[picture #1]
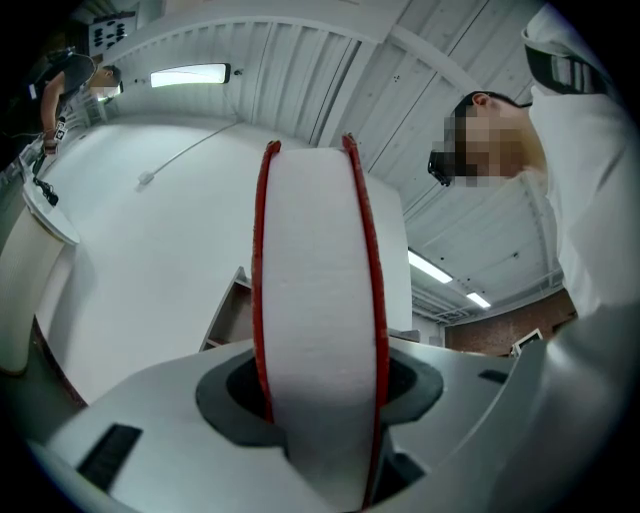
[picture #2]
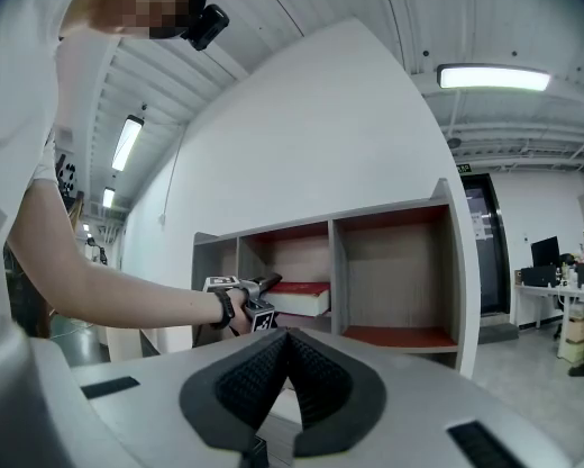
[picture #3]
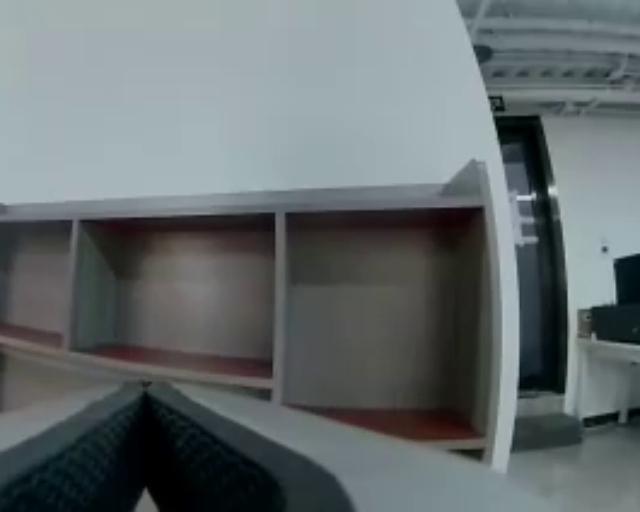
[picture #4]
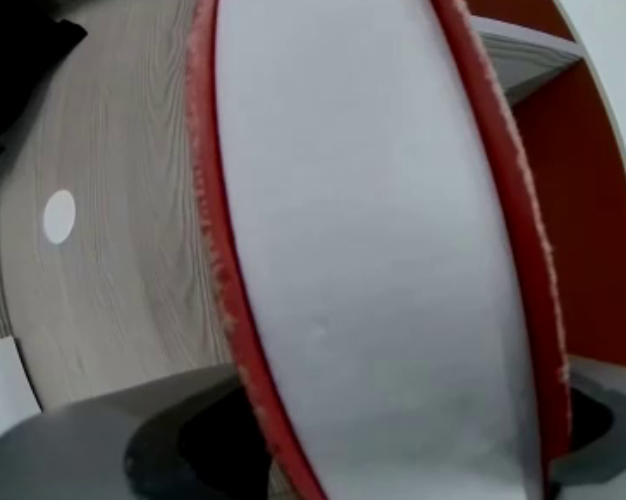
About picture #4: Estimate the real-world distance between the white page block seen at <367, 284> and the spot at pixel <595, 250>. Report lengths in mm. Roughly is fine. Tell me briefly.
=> It's about 202 millimeters.
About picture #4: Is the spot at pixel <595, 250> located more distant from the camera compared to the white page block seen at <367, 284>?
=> Yes.
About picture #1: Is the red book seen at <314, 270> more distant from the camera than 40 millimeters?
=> Yes.
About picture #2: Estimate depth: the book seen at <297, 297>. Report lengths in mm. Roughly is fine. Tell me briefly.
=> 326 millimeters from the camera.
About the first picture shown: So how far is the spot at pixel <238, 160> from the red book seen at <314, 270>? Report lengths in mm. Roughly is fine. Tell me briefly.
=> Close to 1286 millimeters.
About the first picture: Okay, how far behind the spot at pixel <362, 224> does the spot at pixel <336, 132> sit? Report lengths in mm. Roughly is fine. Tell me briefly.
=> Depth difference is 1170 millimeters.
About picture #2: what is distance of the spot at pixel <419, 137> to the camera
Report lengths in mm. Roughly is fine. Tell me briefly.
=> Roughly 413 millimeters.
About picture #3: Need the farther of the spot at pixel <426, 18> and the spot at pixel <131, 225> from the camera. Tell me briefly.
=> The farther one is the spot at pixel <426, 18>.
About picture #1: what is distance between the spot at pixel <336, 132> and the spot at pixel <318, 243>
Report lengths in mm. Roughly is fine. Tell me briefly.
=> About 1715 millimeters, straight-line.
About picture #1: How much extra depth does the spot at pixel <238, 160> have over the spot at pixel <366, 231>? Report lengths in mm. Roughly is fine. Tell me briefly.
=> The gap is 866 millimeters.
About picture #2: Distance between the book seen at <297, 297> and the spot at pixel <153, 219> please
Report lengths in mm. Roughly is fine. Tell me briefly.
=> Estimated: 2129 millimeters.
